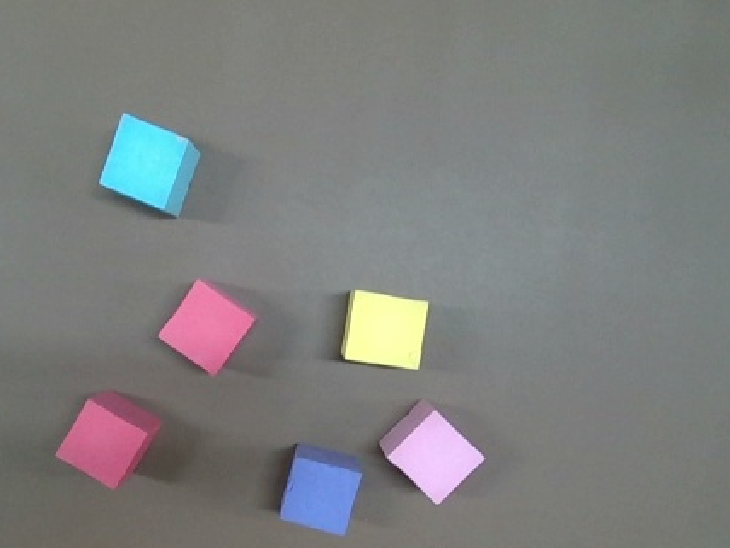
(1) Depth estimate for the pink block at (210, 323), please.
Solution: 553 mm
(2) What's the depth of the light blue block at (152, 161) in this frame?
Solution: 538 mm
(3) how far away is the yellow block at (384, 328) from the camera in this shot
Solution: 552 mm
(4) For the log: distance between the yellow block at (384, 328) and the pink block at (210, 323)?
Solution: 145 mm
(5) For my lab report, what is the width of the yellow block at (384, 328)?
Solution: 64 mm
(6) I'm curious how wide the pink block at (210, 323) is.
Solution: 58 mm
